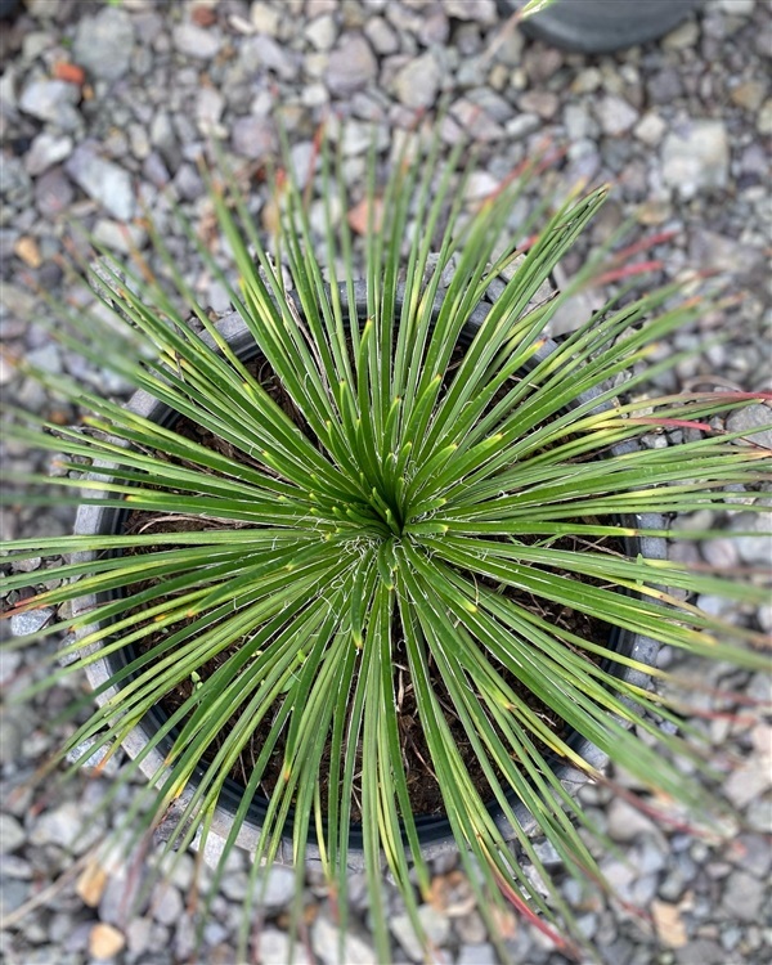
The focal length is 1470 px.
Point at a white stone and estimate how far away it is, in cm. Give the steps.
Pixel: (696, 157)
Opposite edges: (680, 194), (714, 121)
Size in pixels = sqrt((714 - 680)^2 + (194 - 121)^2) = 81 px
Actual size: about 4.4 cm
Distance from the camera = focal length * actual size / size in pixels = 1470 * 4.4 / 81 = 79.9 cm
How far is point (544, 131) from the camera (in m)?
0.811
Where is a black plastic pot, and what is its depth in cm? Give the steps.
Pixel: (229, 798)
Opposite edges: (80, 556), (605, 757)
Size in pixels = sqrt((605 - 80)^2 + (757 - 556)^2) = 562 px
Actual size: about 22.1 cm
Distance from the camera = focal length * actual size / size in pixels = 1470 * 22.1 / 562 = 57.8 cm
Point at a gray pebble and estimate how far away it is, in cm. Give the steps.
Pixel: (104, 43)
Opposite edges: (98, 79), (112, 7)
Size in pixels = sqrt((112 - 98)^2 + (79 - 7)^2) = 73 px
Actual size: about 4.0 cm
Distance from the camera = focal length * actual size / size in pixels = 1470 * 4.0 / 73 = 80.5 cm
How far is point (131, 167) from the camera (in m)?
0.811
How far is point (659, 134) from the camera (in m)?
0.812
